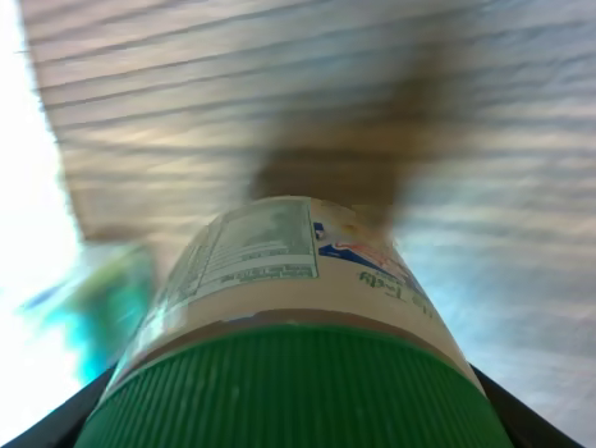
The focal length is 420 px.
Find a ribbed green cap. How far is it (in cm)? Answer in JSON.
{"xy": [283, 392], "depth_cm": 5.6}
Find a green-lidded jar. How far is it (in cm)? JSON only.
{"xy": [292, 362], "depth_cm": 6.0}
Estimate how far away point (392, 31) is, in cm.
11.6
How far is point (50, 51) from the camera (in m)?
0.14
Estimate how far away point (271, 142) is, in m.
0.14
